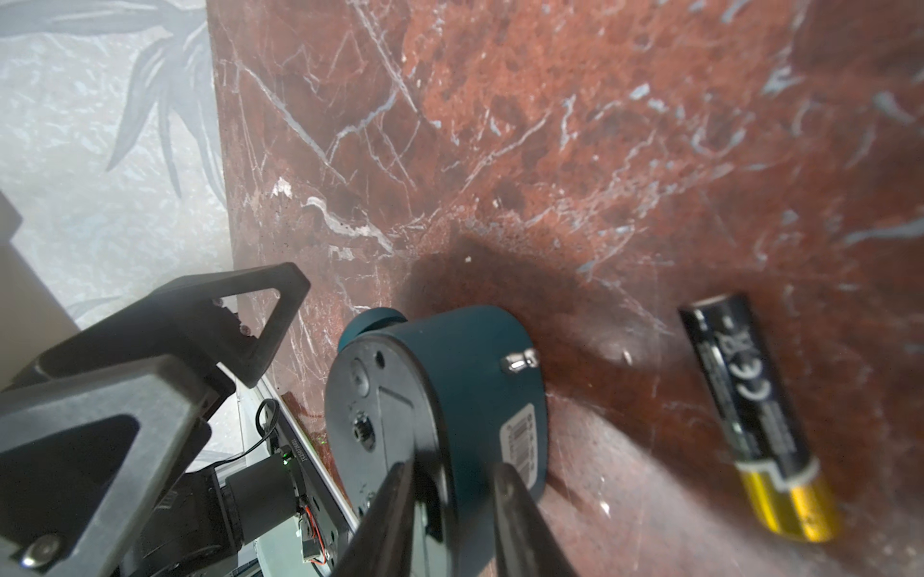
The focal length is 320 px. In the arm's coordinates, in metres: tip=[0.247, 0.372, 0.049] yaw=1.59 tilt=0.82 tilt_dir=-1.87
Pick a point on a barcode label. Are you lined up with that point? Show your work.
Barcode label: pixel (520, 439)
Going straight down, the gripper lands at: (453, 475)
Gap right in the image ≈ 0.007 m
Gap up in the image ≈ 0.003 m
Image right, in the arm's axes = (cos(yaw), sin(yaw)) = (cos(1.59), sin(1.59)) = (-0.019, 1.000)
Image up, in the arm's axes = (-sin(yaw), cos(yaw)) = (-1.000, -0.019)
Move = gap right * image right + gap up * image up = 0.007 * (-0.019, 1.000) + 0.003 * (-1.000, -0.019) = (-0.003, 0.007) m
New position = tip + move = (0.247, 0.372) + (-0.003, 0.007) = (0.244, 0.379) m
Length of the move = sqrt((-0.003)^2 + 0.007^2) = 0.008 m
Lined up (within 0.02 m)? 0.008 < 0.02, so yes
